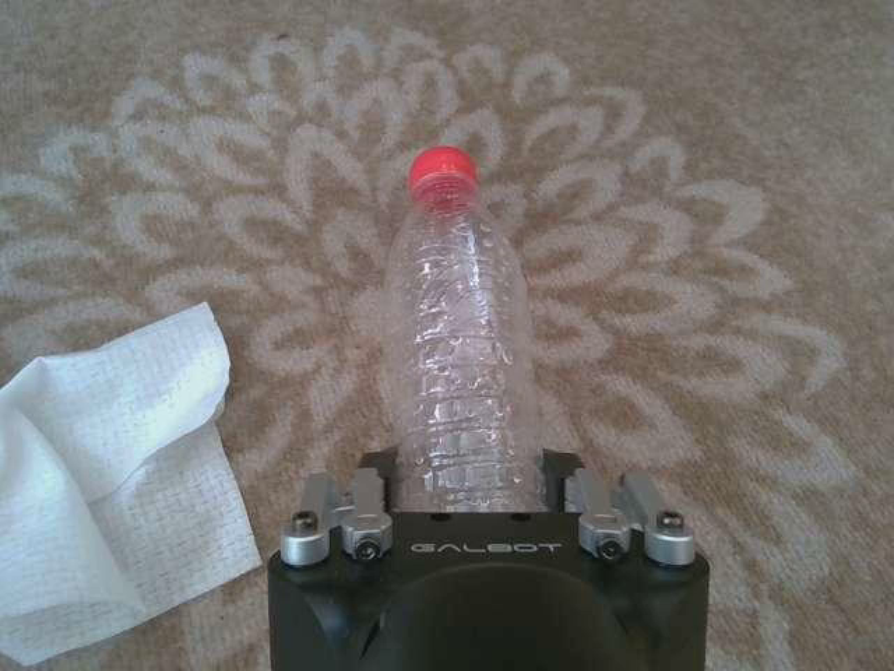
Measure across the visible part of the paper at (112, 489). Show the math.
Physical span ≈ 11.0 cm
Edge pixels: (91, 351), (133, 625)
Apparent span = √((133 - 91)² + (625 - 351)²) = 277 px
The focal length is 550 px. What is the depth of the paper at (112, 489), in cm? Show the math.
Depth = focal length × physical span / apparent span = 550 × 11.0 / 277 = 21.8 cm
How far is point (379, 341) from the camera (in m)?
0.25
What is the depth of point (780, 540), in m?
0.23
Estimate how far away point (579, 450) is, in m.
0.24
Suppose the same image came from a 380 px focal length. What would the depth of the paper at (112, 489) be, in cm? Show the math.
Depth = focal length × physical span / apparent span = 380 × 11.0 / 277 = 15.1 cm
